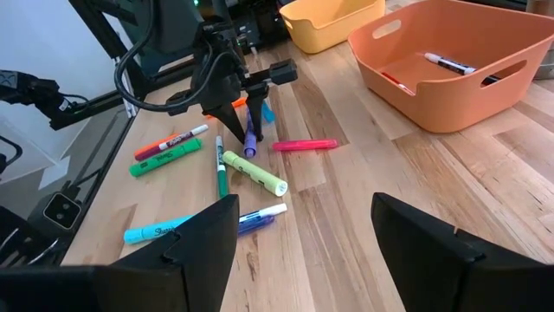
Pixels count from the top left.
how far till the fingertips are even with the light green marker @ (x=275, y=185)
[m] Roughly 0.193 m ahead of the tips.
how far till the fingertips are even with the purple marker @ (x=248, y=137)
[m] Roughly 0.296 m ahead of the tips.
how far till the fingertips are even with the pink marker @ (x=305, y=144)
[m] Roughly 0.254 m ahead of the tips.
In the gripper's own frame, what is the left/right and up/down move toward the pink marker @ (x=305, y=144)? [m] The in-plane displacement from the gripper axis to the pink marker @ (x=305, y=144) amounts to 0.018 m to the right and 0.059 m down.
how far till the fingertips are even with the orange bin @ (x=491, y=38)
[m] Roughly 0.275 m ahead of the tips.
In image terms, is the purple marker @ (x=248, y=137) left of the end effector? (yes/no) Yes.
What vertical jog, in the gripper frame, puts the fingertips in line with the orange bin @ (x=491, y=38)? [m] The up/down move of the end effector in its own frame that lines it up with the orange bin @ (x=491, y=38) is 0.071 m up.
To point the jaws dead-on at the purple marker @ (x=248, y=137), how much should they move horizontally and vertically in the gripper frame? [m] The sideways and vertical offset from the gripper's axis to the purple marker @ (x=248, y=137) is 0.060 m to the left and 0.062 m down.
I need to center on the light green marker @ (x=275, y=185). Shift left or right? I'd say left.
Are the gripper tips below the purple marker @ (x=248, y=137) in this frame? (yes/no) Yes.
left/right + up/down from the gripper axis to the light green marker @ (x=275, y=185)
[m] Move the gripper 0.019 m to the left and 0.089 m down.
